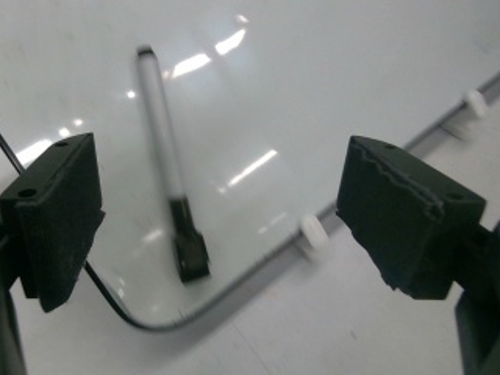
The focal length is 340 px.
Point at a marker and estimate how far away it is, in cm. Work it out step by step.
Pixel: (171, 180)
Edge pixels: (148, 47), (196, 278)
Span in the image = sqrt((196 - 148)^2 + (278 - 47)^2) = 236 px
Actual span: about 12.1 cm
Depth = focal length * actual span / span in the image = 340 * 12.1 / 236 = 17.4 cm
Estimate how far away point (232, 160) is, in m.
0.191
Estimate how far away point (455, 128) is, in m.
0.276
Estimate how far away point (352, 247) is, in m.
0.231
